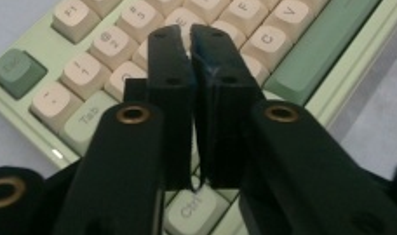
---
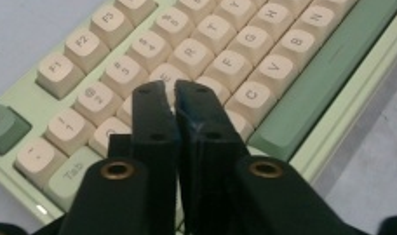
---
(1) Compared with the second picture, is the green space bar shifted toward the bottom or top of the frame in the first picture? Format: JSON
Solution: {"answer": "top"}
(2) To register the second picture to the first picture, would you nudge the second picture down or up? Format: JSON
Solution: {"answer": "up"}
